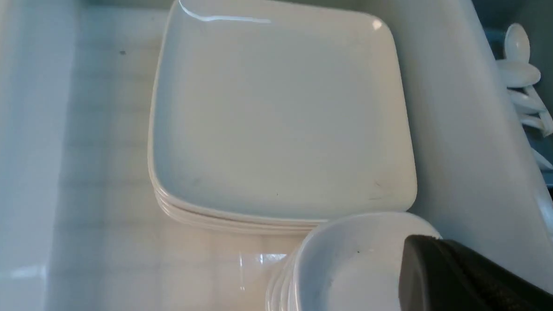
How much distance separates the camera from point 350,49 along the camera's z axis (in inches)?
17.59

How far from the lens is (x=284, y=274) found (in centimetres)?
30.1

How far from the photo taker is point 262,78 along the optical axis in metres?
0.410

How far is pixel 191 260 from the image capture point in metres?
0.368

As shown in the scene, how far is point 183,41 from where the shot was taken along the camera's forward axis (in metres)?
0.402

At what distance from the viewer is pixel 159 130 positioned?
13.77 inches

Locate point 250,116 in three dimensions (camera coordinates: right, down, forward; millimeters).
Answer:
(-24, -36, 388)

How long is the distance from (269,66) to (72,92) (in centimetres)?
19.6

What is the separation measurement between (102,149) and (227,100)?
12.7 centimetres

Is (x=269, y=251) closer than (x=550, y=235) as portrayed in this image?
No

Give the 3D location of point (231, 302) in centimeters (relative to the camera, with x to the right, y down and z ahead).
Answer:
(-3.8, 12.5, 35.9)

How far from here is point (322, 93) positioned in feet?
1.375

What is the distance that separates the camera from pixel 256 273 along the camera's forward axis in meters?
0.375

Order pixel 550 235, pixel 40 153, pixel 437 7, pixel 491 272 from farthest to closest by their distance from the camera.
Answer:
pixel 437 7
pixel 40 153
pixel 550 235
pixel 491 272

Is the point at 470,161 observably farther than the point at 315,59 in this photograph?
No

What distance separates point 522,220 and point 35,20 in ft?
1.322

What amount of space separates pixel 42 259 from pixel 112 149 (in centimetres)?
11.3
